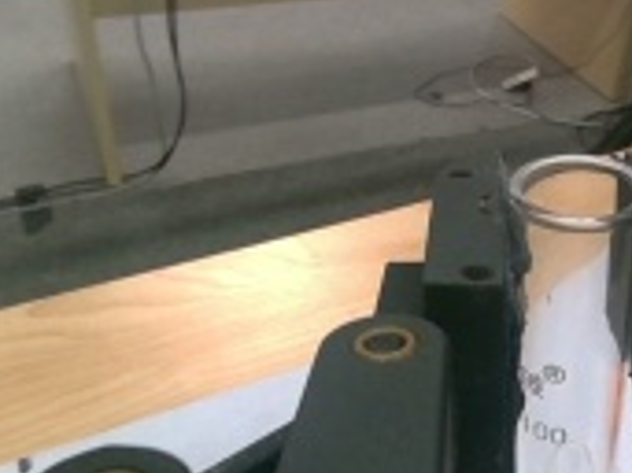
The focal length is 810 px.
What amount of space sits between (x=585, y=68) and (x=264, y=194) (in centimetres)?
89.3

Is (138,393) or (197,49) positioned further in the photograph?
(197,49)

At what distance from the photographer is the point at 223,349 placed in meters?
0.36

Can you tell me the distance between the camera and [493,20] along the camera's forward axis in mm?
2262

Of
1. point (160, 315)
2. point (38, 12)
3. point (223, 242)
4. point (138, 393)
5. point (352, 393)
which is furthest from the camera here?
point (38, 12)

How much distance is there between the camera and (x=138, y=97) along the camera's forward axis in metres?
1.90

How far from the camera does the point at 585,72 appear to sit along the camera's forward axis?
191.6 centimetres

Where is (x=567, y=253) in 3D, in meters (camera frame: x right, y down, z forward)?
(0.027, 0.002, 0.083)

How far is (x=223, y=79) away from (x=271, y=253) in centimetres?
161.6

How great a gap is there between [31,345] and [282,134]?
4.693ft

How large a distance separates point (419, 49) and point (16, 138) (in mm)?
976

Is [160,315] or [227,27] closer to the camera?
[160,315]

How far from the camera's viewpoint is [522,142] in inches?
68.01

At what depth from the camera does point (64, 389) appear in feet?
1.14

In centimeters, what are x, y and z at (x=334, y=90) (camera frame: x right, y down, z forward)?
(5.0, -34.6, 192.4)

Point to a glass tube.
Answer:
(571, 304)

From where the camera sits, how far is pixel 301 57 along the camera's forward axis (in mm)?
2068

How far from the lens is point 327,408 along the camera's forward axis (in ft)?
0.22
